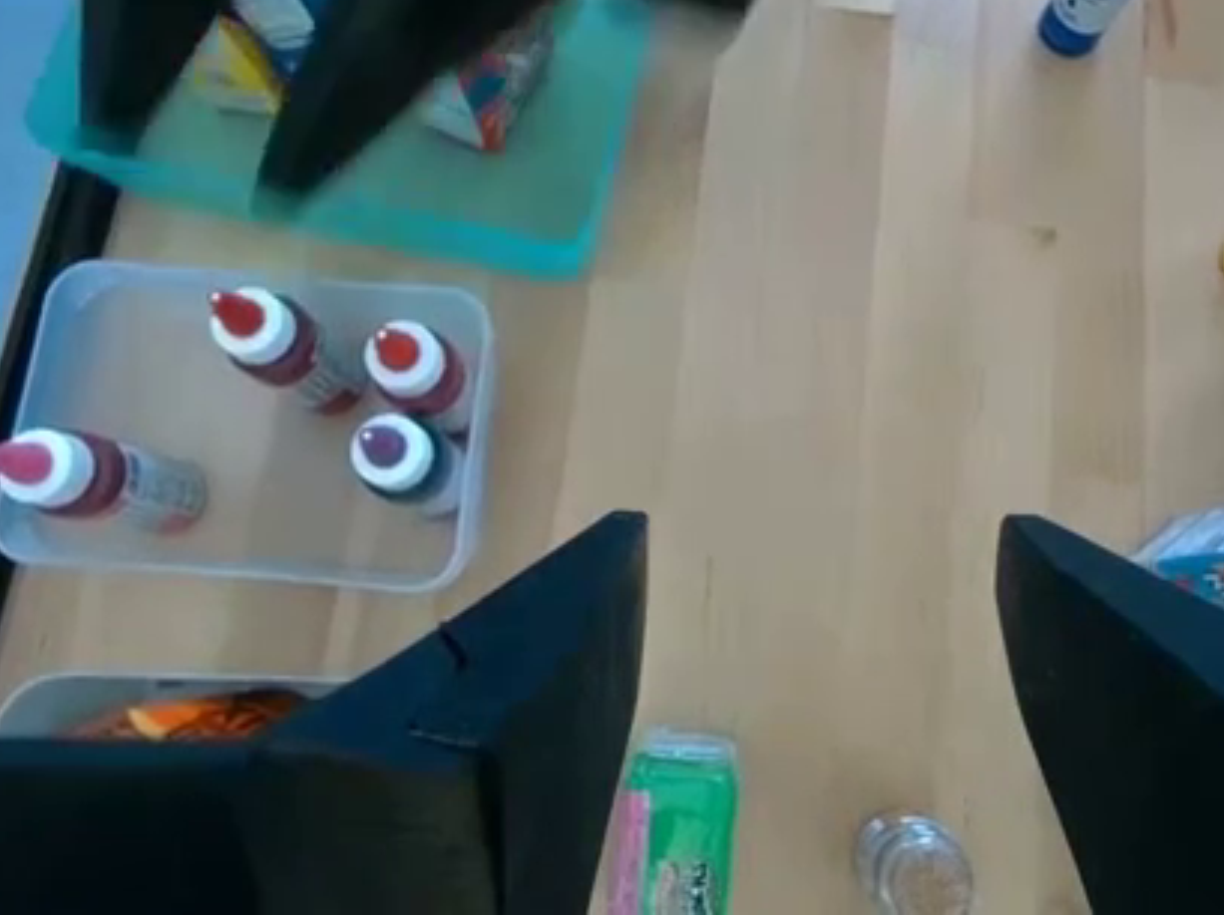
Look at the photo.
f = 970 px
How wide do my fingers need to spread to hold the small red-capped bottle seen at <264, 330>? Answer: 3.2 centimetres
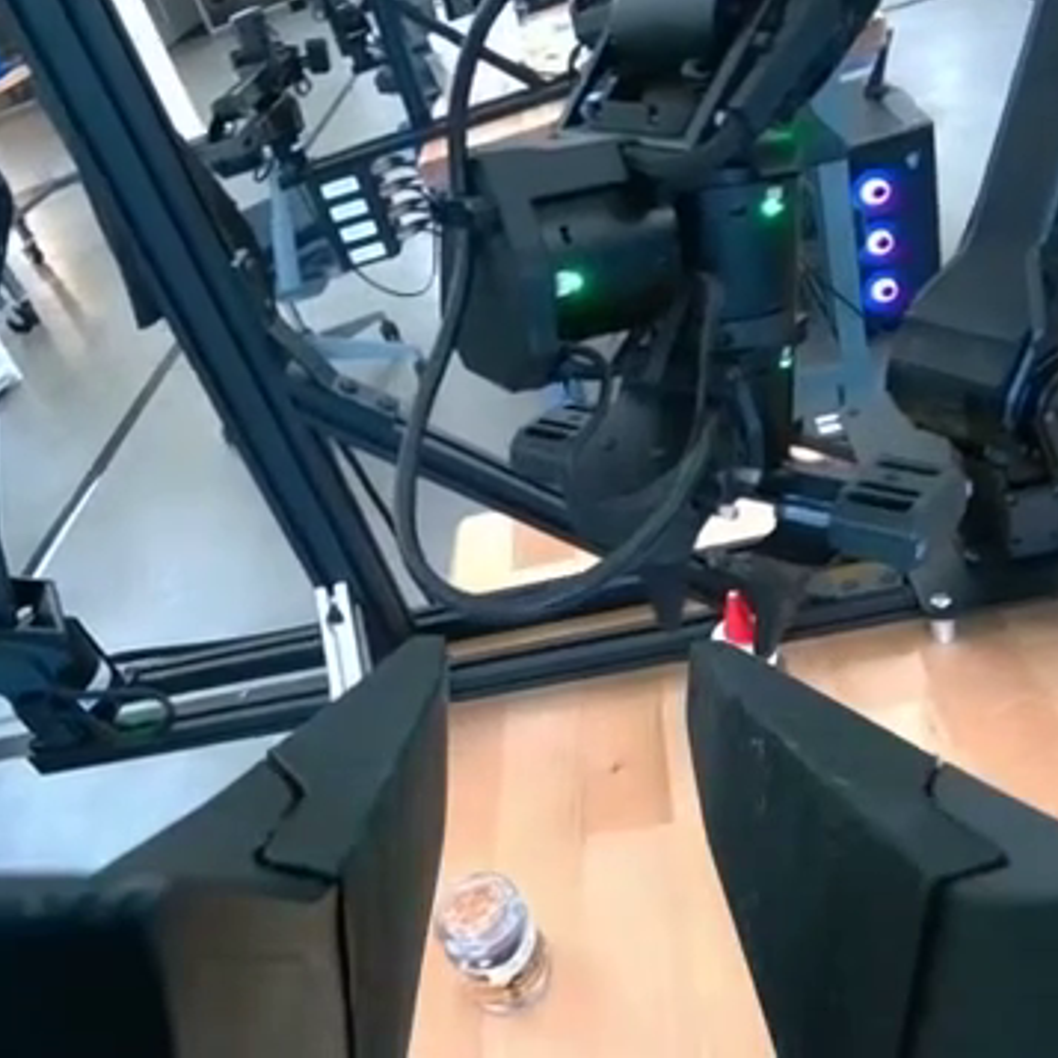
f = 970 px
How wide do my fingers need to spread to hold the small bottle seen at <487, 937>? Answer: 3.9 centimetres
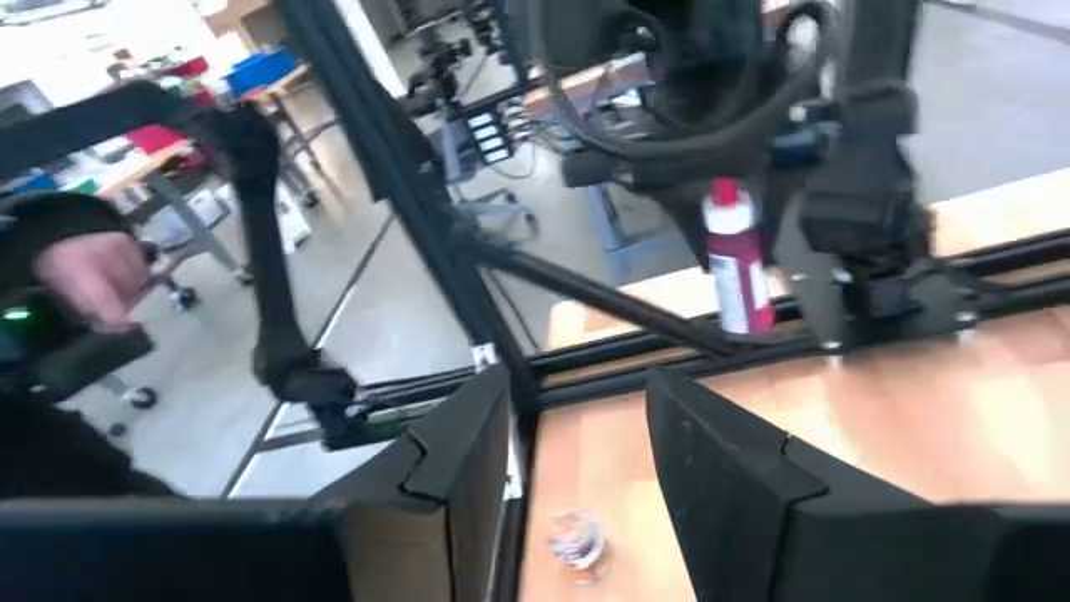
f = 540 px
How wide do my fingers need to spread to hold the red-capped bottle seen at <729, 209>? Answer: 2.9 centimetres
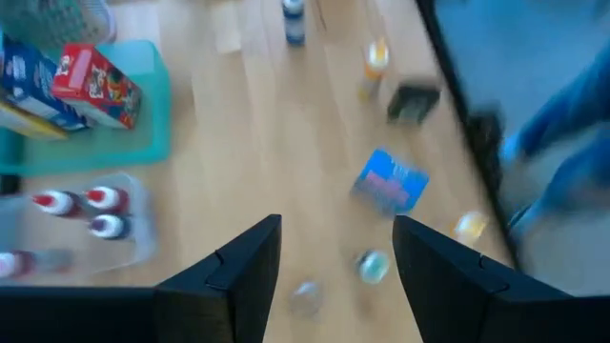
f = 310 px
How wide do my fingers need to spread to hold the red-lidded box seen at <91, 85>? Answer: 8.4 centimetres
